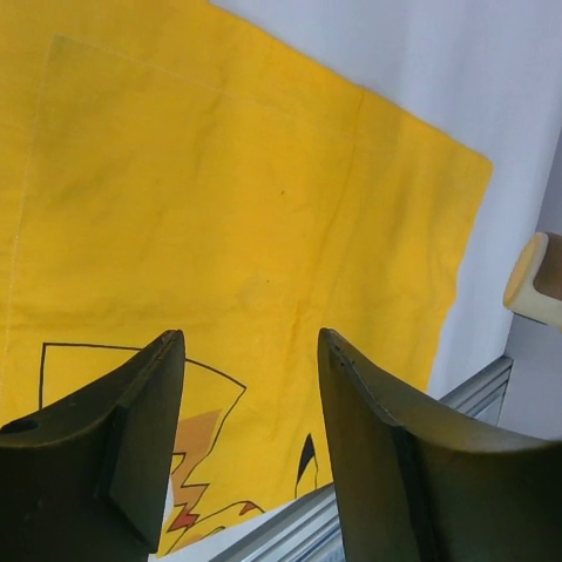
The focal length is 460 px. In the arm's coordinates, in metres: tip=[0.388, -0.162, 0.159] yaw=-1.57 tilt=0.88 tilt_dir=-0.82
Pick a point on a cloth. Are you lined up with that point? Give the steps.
Cloth: at (144, 169)
Going straight down, the gripper lands at: (85, 259)
Error right in the picture ≈ 0.039 m
Error up in the picture ≈ 0.046 m
Picture right, in the arm's axes = (cos(yaw), sin(yaw)) = (cos(-1.57), sin(-1.57)) = (0.001, -1.000)
Picture up, in the arm's axes = (-sin(yaw), cos(yaw)) = (1.000, 0.001)
Move = error right * picture right + error up * picture up = 0.039 * (0.001, -1.000) + 0.046 * (1.000, 0.001) = (0.046, -0.039) m
Target = tip + move = (0.388, -0.162) + (0.046, -0.039) = (0.434, -0.201) m
Distance to move = sqrt(0.046^2 + (-0.039)^2) = 0.060 m
Lined up (within 0.02 m)? 0.060 >= 0.02, so no
